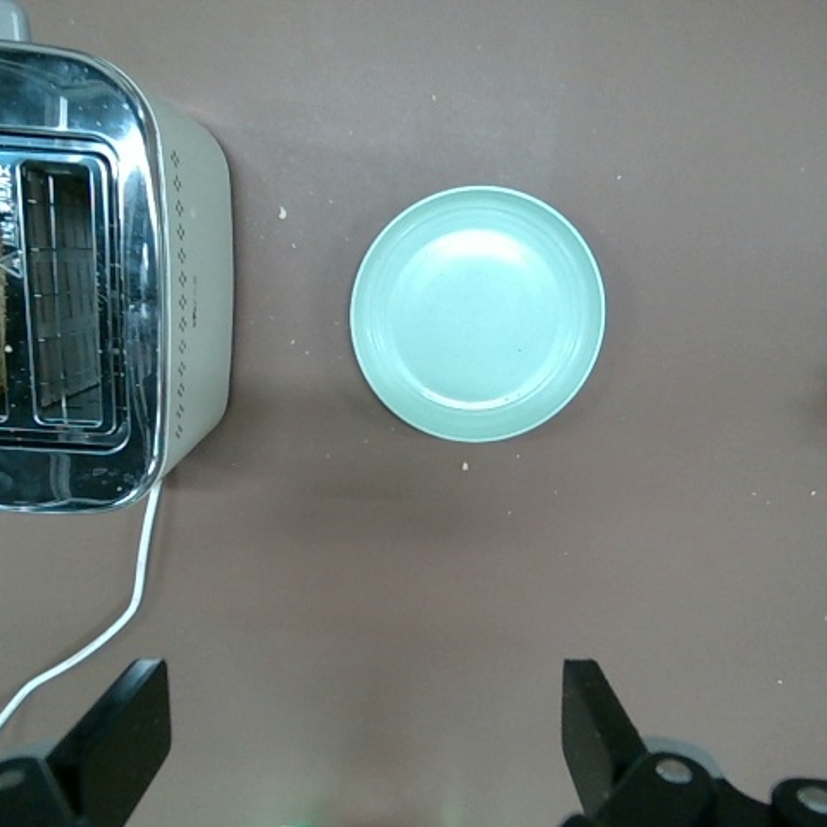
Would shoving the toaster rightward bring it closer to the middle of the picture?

yes

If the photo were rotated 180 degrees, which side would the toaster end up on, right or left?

right

